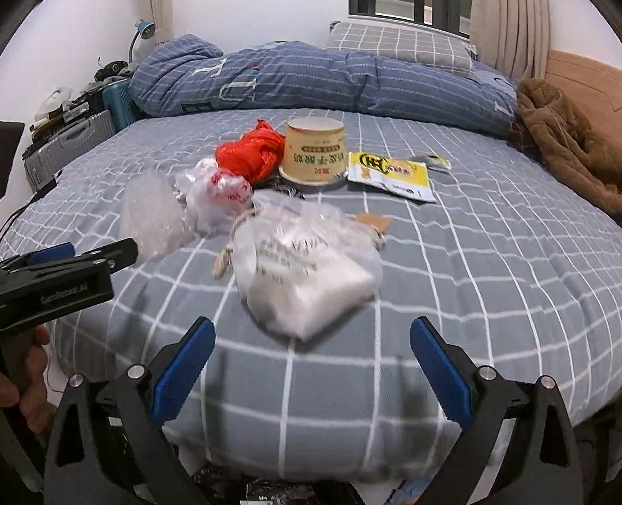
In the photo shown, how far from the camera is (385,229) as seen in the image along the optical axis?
8.64 inches

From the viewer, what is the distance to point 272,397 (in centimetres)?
11.6

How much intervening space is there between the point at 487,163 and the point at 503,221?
0.246 m

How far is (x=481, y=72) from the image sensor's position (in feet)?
2.063

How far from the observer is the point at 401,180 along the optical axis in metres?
0.290

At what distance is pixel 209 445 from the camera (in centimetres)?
10.3

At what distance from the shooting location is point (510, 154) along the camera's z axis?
537 mm

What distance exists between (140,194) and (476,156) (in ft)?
2.022

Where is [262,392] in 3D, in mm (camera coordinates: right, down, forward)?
(-26, 76, 117)

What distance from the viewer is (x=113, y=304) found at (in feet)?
0.492

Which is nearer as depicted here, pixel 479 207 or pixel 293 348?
pixel 293 348

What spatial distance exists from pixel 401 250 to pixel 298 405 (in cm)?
14.3

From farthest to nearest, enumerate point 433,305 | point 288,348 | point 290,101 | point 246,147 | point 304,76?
1. point 290,101
2. point 304,76
3. point 246,147
4. point 433,305
5. point 288,348

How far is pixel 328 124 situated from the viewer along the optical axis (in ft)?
0.827

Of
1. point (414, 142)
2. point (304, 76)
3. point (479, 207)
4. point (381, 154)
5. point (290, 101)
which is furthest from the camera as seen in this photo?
point (290, 101)

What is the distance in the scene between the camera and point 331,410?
11.3 cm

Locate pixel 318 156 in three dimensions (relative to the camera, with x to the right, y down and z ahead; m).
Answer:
(0.007, -0.102, 0.252)

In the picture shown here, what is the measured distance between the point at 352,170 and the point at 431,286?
6.72 inches

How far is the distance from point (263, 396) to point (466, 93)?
37.28 inches

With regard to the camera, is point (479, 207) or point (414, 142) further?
point (414, 142)

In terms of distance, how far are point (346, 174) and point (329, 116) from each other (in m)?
0.479

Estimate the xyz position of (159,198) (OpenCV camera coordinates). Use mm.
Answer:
(-156, -56, 218)

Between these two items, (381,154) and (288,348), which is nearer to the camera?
(288,348)
